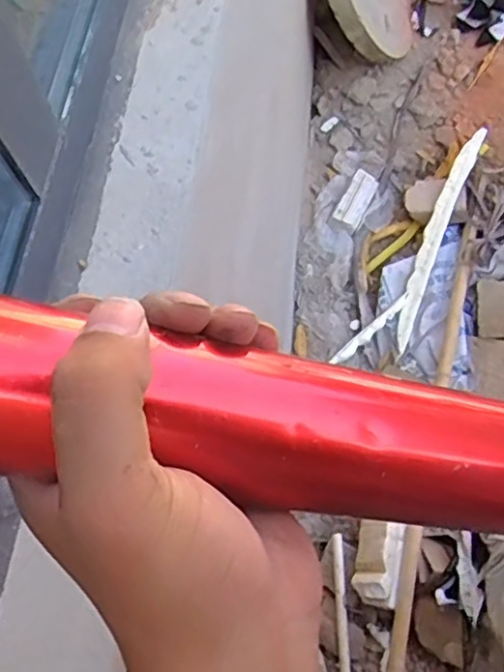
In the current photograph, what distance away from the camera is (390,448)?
0.229 m

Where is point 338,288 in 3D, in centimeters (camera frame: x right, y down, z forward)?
(21.8, -12.0, 163.9)

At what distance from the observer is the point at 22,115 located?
47.2cm

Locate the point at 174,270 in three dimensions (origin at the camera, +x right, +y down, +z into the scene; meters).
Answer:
(-0.064, -0.054, 0.538)

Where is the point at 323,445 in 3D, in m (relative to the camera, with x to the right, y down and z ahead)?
(0.024, 0.037, 0.221)

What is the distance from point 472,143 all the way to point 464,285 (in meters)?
0.358

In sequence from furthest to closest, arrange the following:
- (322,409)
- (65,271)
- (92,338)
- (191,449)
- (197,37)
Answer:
(197,37)
(65,271)
(322,409)
(191,449)
(92,338)

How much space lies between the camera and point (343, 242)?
1661 millimetres

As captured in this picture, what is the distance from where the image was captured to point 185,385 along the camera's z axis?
20.6 cm

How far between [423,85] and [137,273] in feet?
4.979

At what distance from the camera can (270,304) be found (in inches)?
62.59

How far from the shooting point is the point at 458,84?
1781 mm

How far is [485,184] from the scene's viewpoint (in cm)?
166.6

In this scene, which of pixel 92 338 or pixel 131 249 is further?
pixel 131 249

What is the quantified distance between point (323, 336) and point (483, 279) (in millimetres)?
404

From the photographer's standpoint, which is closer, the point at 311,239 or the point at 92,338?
the point at 92,338

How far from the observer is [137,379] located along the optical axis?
16.9 centimetres

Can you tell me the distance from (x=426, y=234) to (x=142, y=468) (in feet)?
5.203

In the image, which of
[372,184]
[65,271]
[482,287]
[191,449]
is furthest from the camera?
[372,184]

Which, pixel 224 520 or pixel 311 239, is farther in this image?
pixel 311 239

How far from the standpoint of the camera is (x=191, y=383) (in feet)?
0.679

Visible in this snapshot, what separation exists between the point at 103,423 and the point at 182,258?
39.5cm

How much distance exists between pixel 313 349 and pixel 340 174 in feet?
1.681
